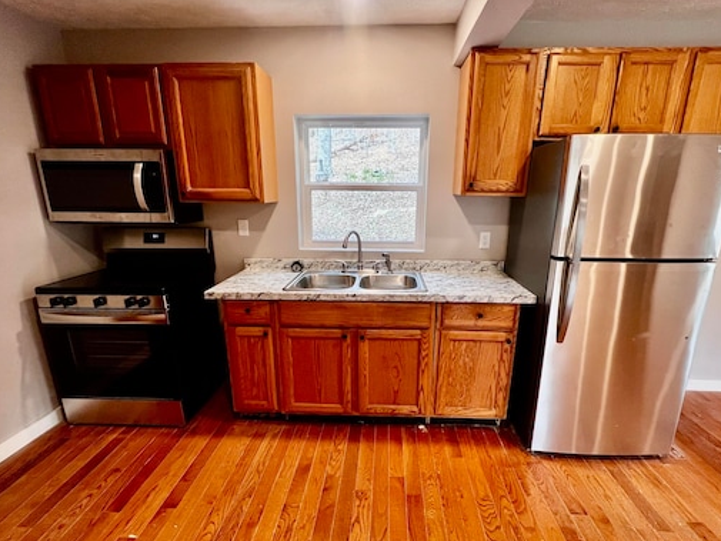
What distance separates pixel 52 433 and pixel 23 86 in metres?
2.07

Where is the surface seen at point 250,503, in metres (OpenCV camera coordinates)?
(-0.53, 1.13, 1.72)

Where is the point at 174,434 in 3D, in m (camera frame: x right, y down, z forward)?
(-1.14, 1.03, 2.25)

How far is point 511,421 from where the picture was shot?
2310mm

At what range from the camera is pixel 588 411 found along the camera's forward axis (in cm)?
193

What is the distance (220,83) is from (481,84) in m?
1.50

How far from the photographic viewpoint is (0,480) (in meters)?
1.90

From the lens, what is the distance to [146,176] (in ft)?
7.46

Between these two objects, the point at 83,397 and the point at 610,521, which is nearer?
the point at 610,521

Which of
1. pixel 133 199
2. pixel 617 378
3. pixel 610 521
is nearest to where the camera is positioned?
pixel 610 521

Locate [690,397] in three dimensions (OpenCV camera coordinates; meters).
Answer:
(2.45, 0.95, 2.58)

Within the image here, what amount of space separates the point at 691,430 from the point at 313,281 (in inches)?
105

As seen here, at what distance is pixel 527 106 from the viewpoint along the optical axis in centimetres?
212

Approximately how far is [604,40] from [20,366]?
401 centimetres

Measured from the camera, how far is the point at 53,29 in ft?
8.23

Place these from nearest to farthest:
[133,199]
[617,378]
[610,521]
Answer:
[610,521] → [617,378] → [133,199]

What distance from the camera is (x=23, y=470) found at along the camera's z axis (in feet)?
6.47

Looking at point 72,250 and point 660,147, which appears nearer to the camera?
point 660,147

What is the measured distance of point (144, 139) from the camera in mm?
2315

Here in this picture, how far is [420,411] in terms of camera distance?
87.9 inches

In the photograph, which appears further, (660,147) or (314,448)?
(314,448)

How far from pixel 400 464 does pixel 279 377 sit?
2.92ft

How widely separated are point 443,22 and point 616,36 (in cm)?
107
